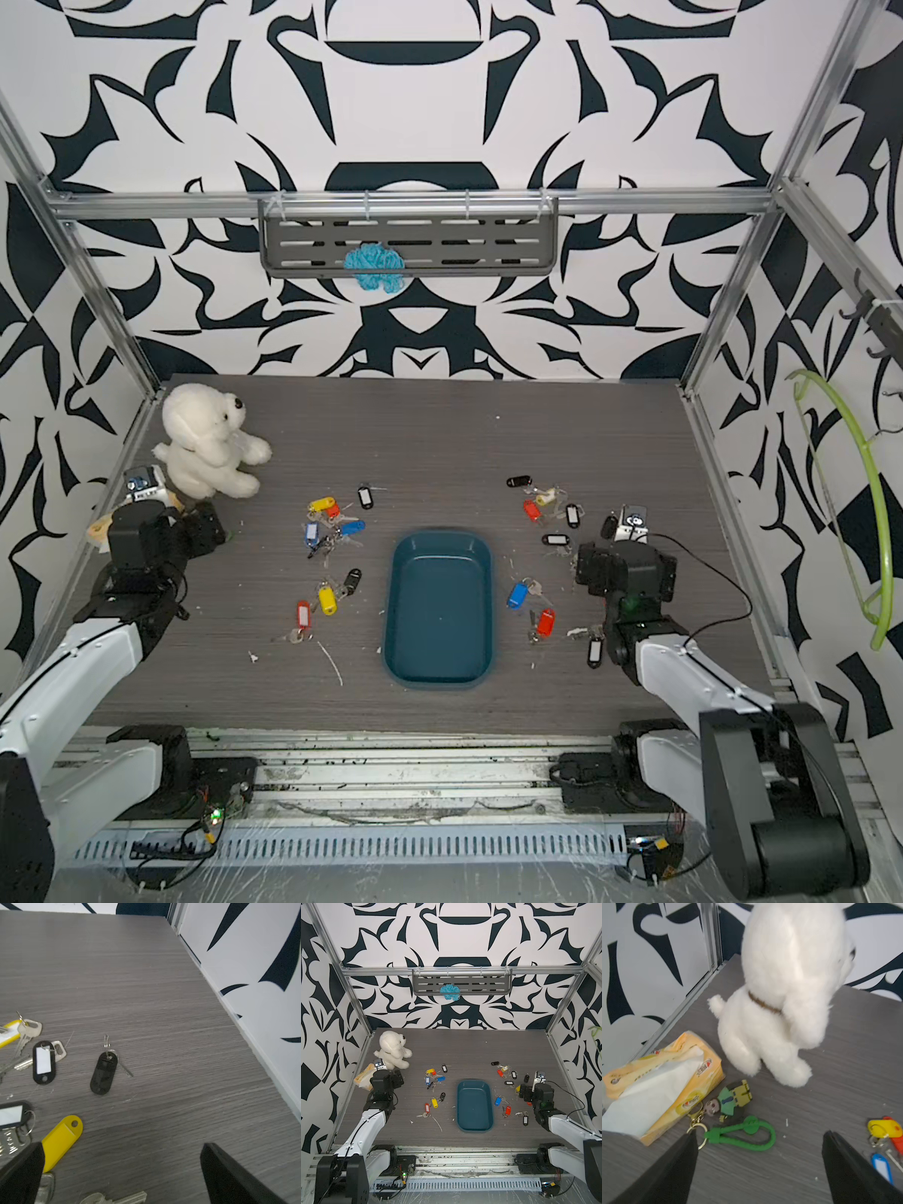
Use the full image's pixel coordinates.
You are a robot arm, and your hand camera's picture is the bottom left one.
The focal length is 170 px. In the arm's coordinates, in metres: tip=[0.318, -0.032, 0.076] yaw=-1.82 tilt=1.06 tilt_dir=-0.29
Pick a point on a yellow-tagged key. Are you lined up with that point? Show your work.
Yellow-tagged key: at (62, 1141)
Spot straight below the gripper: (123, 1160)
Offset right in the picture: about -0.054 m
Offset up in the picture: about 0.012 m
Picture right, in the arm's axes = (cos(yaw), sin(yaw)) = (cos(-1.82), sin(-1.82)) = (-0.247, -0.969)
Picture up, in the arm's axes = (-sin(yaw), cos(yaw)) = (0.969, -0.247)
Move = offset right * picture right + offset up * picture up = -0.054 * (-0.247, -0.969) + 0.012 * (0.969, -0.247) = (0.025, 0.049) m
Target = tip + move = (0.318, -0.032) + (0.025, 0.049) = (0.343, 0.017) m
Distance to move = sqrt(0.025^2 + 0.049^2) = 0.055 m
Lined up (within 0.02 m)? 0.055 >= 0.02, so no
